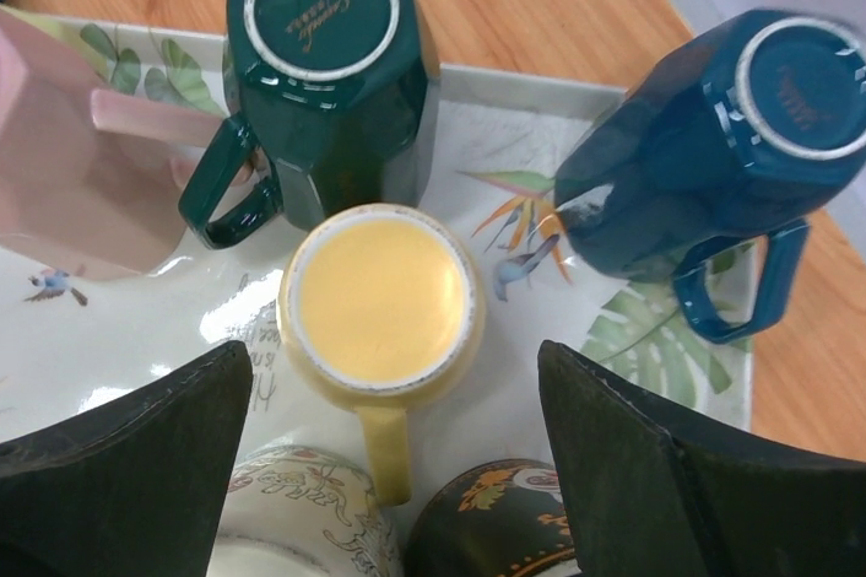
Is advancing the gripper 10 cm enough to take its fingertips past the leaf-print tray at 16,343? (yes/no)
yes
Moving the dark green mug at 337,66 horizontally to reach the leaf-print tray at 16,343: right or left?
left
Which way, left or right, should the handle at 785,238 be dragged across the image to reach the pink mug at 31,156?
left
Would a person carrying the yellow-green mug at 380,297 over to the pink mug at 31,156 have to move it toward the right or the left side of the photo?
left
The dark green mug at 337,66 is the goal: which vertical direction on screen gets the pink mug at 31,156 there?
up
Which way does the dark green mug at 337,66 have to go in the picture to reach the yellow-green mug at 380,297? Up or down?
down
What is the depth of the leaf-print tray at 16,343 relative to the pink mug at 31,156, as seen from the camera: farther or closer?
farther
